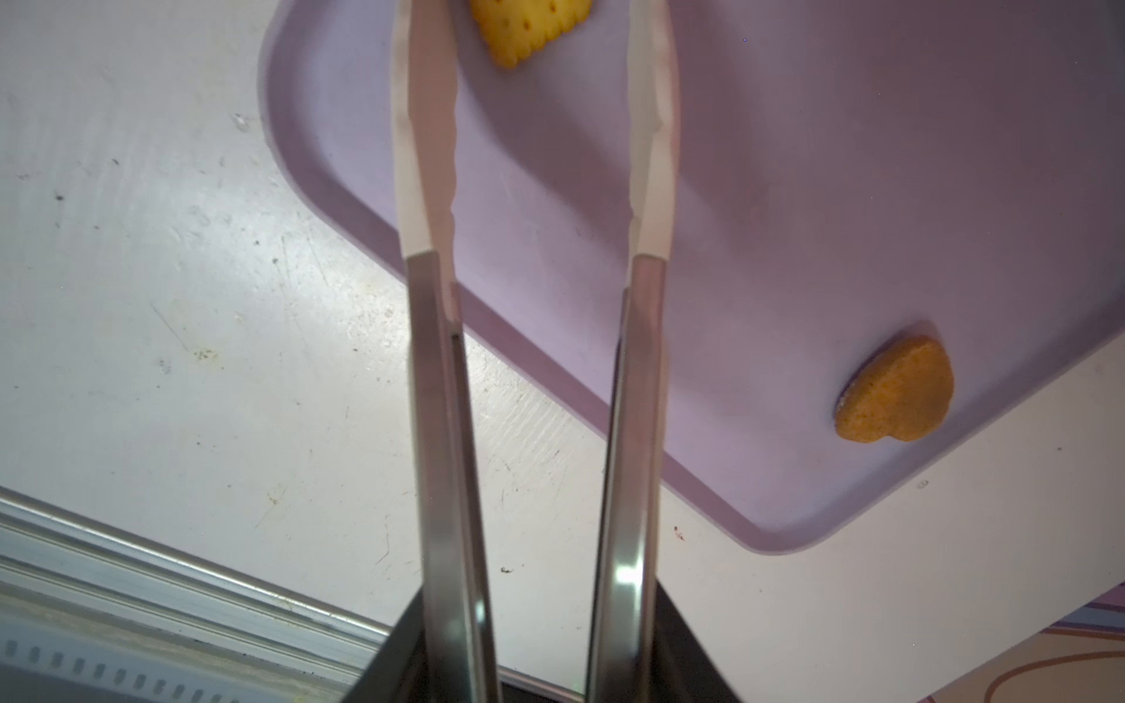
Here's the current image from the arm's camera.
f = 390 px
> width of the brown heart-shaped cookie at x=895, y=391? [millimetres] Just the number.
49
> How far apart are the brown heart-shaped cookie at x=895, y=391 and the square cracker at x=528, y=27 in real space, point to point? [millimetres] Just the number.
207
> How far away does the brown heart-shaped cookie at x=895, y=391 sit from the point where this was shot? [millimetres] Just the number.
181
